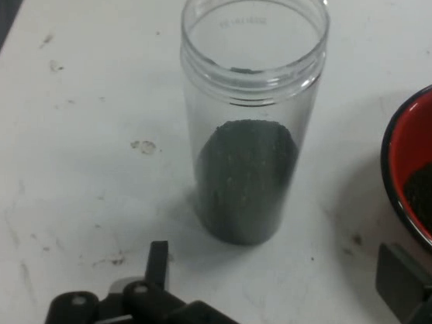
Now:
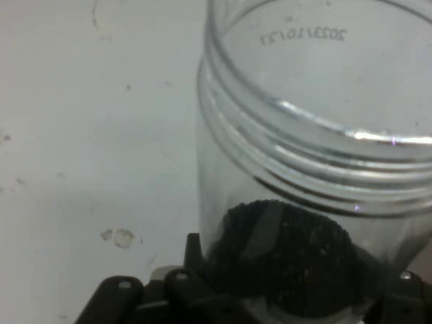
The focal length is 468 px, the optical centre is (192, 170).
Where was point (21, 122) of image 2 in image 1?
[72, 56]
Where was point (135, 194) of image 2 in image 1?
[158, 117]
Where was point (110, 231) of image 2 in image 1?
[138, 142]
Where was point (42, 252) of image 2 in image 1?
[87, 153]
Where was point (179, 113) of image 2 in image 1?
hidden
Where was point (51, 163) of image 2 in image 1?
[95, 89]
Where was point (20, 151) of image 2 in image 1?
[71, 79]
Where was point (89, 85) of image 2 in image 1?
[126, 30]
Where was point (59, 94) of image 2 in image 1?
[102, 36]
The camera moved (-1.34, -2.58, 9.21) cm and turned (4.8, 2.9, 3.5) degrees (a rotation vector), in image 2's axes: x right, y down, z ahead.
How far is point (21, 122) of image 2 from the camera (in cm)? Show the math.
In image 1: (72, 56)
Lens distortion: small
Without the rotation = (72, 56) rotated by (-4.8, -2.9, -3.5) degrees = (43, 104)
Disparity in x = 43 - 21 = 22 px
Pixels from centre = 43 - 192 = -149 px
Depth = (focal length × move right - pixels from centre × move ahead) / disparity = (468 × (-1.34) - (-149) × 9.21) / 22 = (-627.12 - (-1372.29)) / 22 = 745.17 / 22 = 33.9 cm
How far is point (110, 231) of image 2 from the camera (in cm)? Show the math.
In image 1: (138, 142)
Lens distortion: small
Without the rotation = (138, 142) rotated by (-4.8, -2.9, -3.5) degrees = (113, 185)
Disparity in y = 185 - 231 = -46 px
Pixels from centre = 185 - 170 = 15 px
Depth = (focal length × move down - pixels from centre × move ahead) / disparity = (468 × (-2.58) - 15 × 9.21) / (-46) = (-1207.44 - 138.15) / (-46) = -1345.59 / (-46) = 29.3 cm
